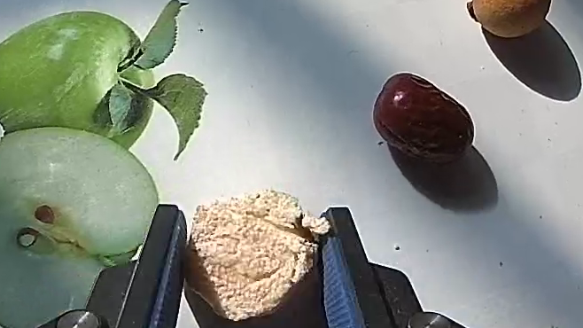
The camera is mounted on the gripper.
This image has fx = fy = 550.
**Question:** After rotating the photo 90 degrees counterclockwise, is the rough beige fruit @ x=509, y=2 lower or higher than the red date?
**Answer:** higher

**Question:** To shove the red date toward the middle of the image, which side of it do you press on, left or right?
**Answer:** right

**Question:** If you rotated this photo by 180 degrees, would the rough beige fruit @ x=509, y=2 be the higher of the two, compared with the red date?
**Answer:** no

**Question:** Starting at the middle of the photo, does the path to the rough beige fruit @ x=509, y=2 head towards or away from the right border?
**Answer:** towards

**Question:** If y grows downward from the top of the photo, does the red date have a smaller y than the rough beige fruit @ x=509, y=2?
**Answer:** no

